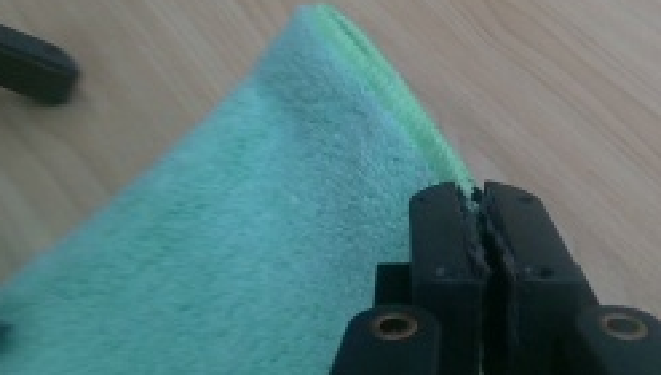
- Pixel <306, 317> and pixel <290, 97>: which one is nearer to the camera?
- I'd say pixel <306, 317>.
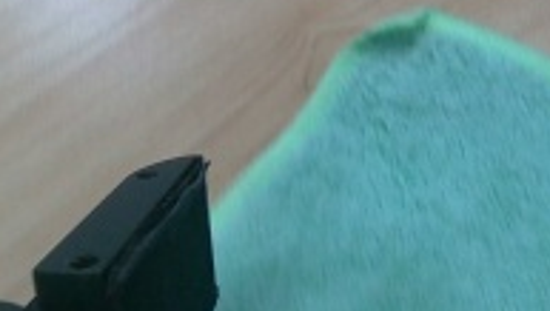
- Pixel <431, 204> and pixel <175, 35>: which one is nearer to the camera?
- I'd say pixel <431, 204>.
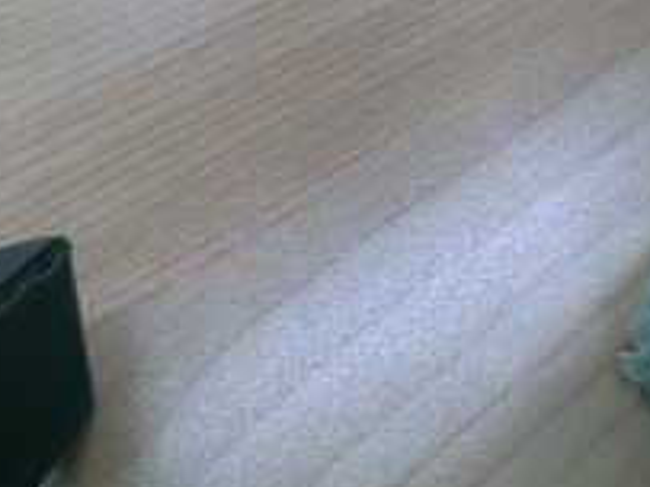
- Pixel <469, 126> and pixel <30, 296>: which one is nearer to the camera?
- I'd say pixel <30, 296>.
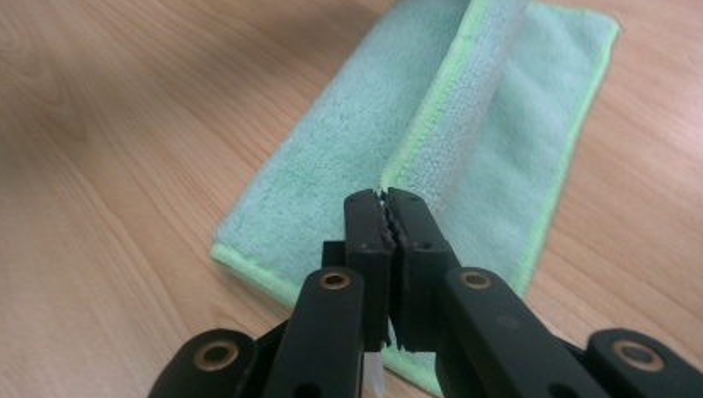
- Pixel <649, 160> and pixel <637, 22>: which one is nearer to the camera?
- I'd say pixel <649, 160>.
